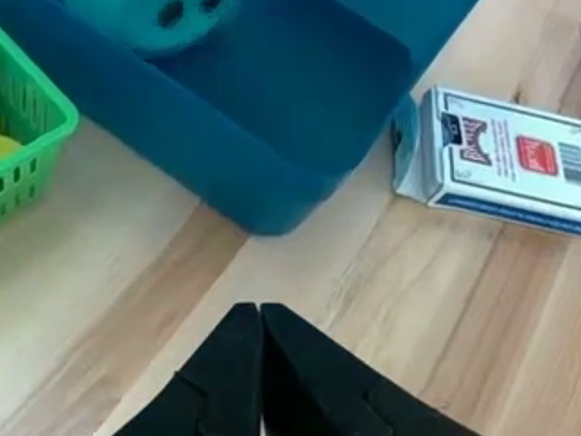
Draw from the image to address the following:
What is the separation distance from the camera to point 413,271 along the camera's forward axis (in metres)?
0.281

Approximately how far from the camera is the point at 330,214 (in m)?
0.285

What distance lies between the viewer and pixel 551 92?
374 millimetres

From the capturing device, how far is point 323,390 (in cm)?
7.1

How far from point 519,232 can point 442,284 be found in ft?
0.191

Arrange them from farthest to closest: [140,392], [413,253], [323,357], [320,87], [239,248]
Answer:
[320,87]
[413,253]
[239,248]
[140,392]
[323,357]

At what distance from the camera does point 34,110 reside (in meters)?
0.216

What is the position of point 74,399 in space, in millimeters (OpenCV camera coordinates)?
(-82, 69, 209)

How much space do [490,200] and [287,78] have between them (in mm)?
122

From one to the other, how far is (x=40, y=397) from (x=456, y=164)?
215 millimetres

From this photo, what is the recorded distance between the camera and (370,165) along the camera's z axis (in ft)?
1.006

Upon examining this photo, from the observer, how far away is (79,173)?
0.845 feet

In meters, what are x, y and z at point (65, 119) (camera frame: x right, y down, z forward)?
(-0.082, -0.036, 0.204)

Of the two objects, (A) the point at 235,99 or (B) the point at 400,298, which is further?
(A) the point at 235,99

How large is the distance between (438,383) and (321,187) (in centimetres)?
10.5

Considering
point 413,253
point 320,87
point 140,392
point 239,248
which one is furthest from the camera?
point 320,87

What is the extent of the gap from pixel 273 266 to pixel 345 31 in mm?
166

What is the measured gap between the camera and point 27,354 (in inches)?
8.36

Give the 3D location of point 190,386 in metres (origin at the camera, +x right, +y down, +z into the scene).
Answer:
(-0.012, 0.021, 0.070)

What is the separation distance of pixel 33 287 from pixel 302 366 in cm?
18.2

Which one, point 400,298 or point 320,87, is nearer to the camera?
point 400,298

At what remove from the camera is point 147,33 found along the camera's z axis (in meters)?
0.261

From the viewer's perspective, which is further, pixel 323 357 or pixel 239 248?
pixel 239 248
